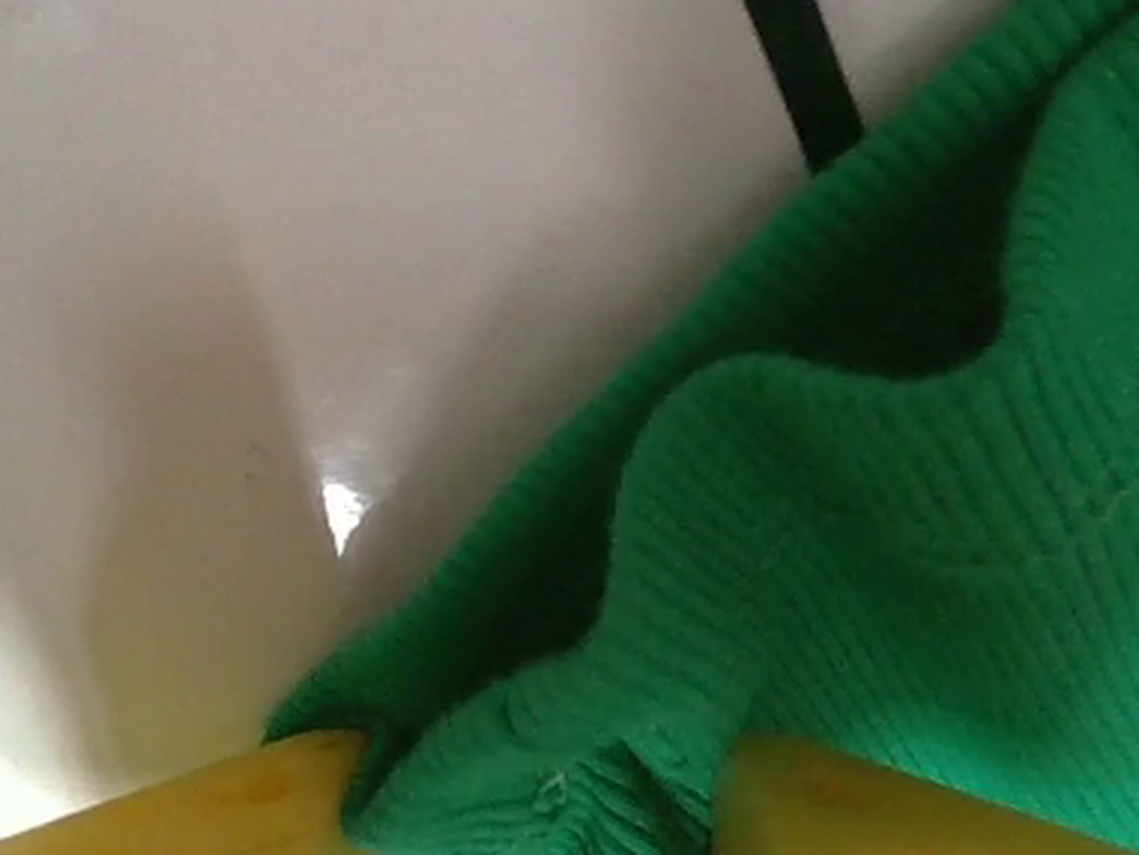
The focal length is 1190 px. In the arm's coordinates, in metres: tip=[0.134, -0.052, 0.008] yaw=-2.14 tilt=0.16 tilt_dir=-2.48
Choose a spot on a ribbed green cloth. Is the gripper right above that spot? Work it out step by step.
Ribbed green cloth: pixel (1053, 479)
Where the gripper would land: (544, 784)
Error right in the image ≈ 0.029 m
Error up in the image ≈ 0.034 m
Image right, in the arm's axes = (cos(yaw), sin(yaw)) = (cos(-2.14), sin(-2.14)) = (-0.539, -0.842)
Image up, in the arm's axes = (-sin(yaw), cos(yaw)) = (0.842, -0.539)
Move = error right * image right + error up * image up = 0.029 * (-0.539, -0.842) + 0.034 * (0.842, -0.539) = (0.013, -0.043) m
New position = tip + move = (0.134, -0.052) + (0.013, -0.043) = (0.147, -0.095) m
Distance to move = sqrt(0.013^2 + (-0.043)^2) = 0.045 m
Lined up (within 0.02 m)? 0.045 >= 0.02, so no
